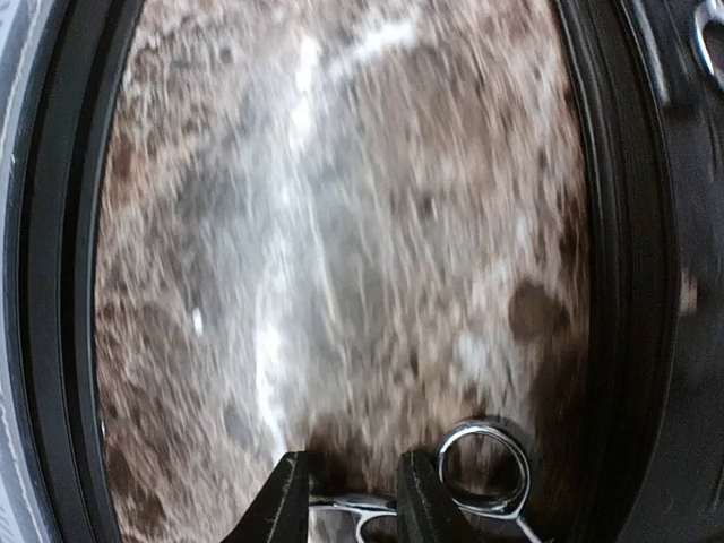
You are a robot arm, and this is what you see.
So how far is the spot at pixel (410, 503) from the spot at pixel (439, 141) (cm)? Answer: 8.4
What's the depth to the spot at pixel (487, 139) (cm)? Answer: 8.6
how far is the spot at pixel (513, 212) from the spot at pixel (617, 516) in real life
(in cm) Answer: 9.3
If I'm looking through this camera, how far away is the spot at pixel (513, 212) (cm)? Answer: 8.6
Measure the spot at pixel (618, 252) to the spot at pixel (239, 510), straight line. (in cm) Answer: 13.2
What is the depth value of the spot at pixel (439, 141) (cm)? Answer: 8.7
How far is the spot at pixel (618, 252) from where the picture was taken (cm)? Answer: 7.7
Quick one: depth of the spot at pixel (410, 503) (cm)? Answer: 7.5
